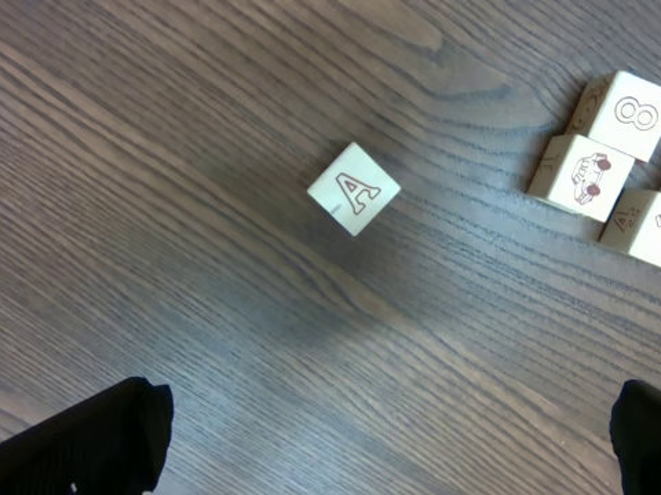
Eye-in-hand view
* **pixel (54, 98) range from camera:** 229 mm
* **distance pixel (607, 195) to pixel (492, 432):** 142 mm
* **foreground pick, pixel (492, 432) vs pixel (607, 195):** Pixel (607, 195)
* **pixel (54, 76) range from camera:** 227 mm
